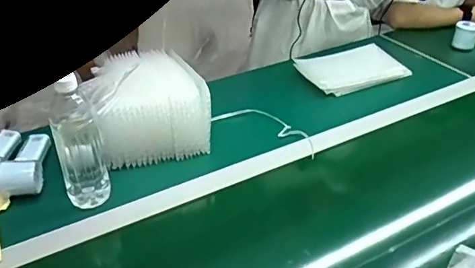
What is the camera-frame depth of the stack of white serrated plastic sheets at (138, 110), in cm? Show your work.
Edge pixels: (81, 92), (209, 92)
True size across the line of sight: about 23.6 cm
Size in pixels = 209 - 81 = 128 px
Focal length: about 490 px
Depth = focal length * true size / size in pixels = 490 * 23.6 / 128 = 90.3 cm
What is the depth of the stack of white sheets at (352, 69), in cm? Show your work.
Edge pixels: (293, 64), (411, 73)
True size across the line of sight: about 27.3 cm
Size in pixels = sqrt((411 - 293)^2 + (73 - 64)^2) = 118 px
Depth = focal length * true size / size in pixels = 490 * 27.3 / 118 = 113.4 cm
